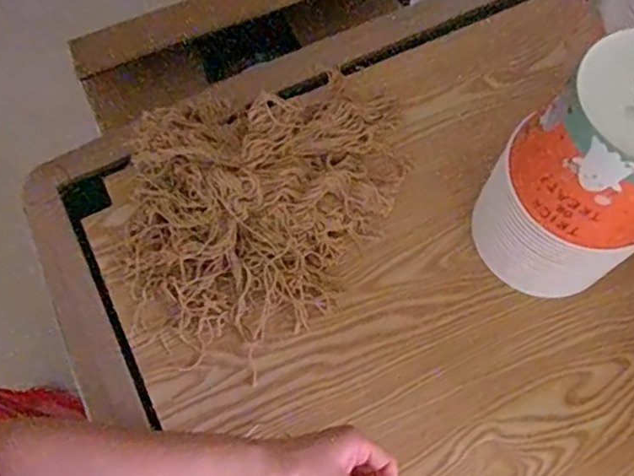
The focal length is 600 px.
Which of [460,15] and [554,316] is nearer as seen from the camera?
[554,316]

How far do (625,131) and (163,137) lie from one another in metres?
0.482

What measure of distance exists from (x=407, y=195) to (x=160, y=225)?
0.291 m

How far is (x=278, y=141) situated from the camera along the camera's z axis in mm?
692

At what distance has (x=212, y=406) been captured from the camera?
2.115ft

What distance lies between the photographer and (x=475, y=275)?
0.691m

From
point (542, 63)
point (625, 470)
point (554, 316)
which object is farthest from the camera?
point (542, 63)

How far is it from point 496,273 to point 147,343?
399mm

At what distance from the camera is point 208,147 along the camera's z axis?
0.694 meters

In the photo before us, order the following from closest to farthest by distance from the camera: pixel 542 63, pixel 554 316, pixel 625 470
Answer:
1. pixel 625 470
2. pixel 554 316
3. pixel 542 63

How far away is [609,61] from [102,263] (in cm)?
55.5

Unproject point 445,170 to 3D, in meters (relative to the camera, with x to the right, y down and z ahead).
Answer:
(0.158, -0.083, 0.741)

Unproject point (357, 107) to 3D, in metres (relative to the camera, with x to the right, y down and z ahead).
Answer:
(0.051, -0.162, 0.749)

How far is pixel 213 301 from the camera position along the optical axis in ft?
2.188

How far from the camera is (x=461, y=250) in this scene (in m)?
0.700

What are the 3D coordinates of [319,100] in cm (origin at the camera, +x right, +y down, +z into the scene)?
(0.2, -17.0, 74.5)

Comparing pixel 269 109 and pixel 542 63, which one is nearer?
pixel 269 109

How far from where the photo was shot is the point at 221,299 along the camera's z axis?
66.8 centimetres

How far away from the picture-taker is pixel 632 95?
0.474m

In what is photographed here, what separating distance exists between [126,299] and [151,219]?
0.307 ft

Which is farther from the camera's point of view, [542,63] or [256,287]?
[542,63]

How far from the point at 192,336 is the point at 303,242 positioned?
16.0 cm

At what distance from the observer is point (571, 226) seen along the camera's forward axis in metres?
0.541
